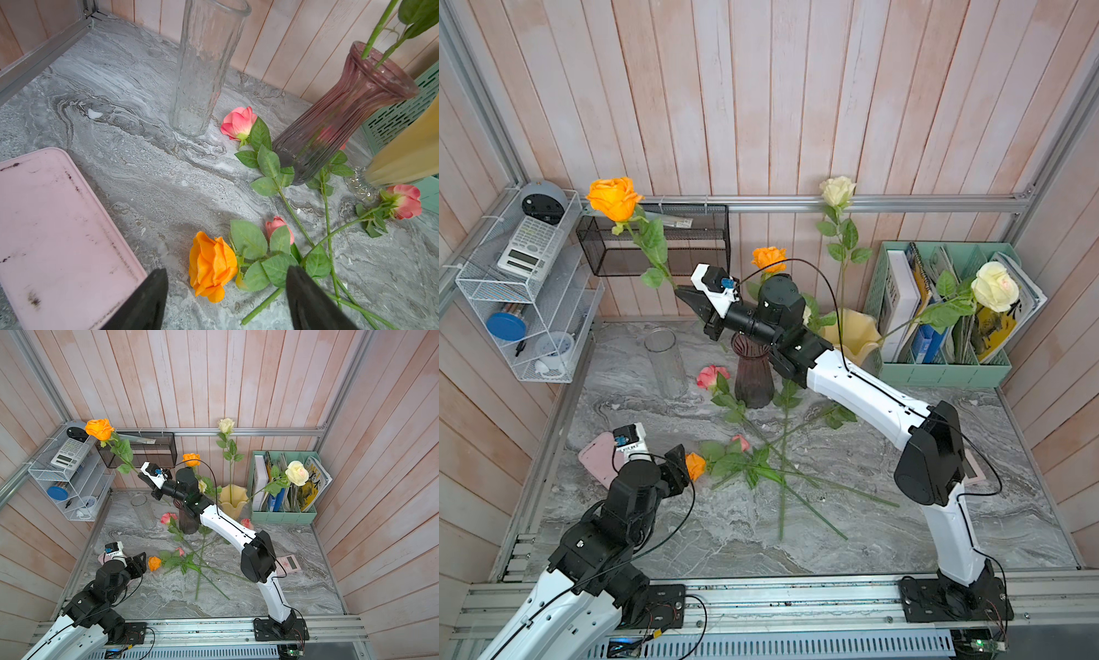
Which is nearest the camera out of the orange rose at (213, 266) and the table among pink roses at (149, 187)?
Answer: the orange rose
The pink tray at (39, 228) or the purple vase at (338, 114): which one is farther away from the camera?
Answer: the purple vase
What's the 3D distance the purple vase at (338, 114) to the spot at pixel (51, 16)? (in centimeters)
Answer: ~55.5 centimetres
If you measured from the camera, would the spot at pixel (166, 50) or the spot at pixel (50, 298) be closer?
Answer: the spot at pixel (50, 298)
